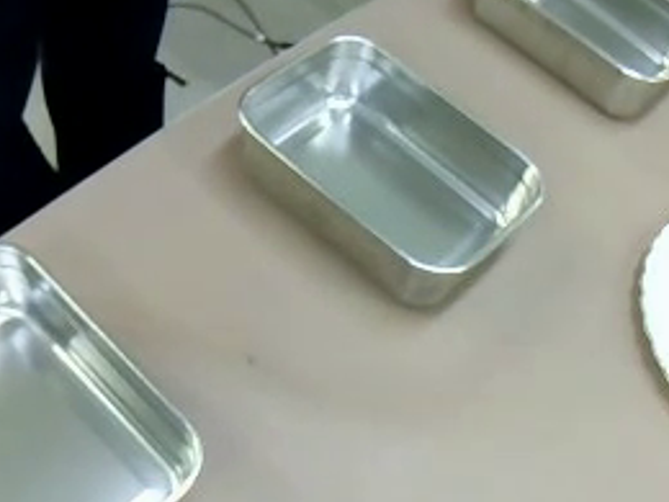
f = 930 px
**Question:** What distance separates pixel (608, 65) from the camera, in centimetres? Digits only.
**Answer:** 68.8

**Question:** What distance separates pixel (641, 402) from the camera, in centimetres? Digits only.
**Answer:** 57.7

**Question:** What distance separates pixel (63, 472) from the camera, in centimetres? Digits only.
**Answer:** 48.0

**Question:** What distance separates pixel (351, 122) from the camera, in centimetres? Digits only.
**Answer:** 64.8

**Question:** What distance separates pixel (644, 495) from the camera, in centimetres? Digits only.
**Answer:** 53.9

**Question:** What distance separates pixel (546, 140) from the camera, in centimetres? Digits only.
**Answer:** 69.8

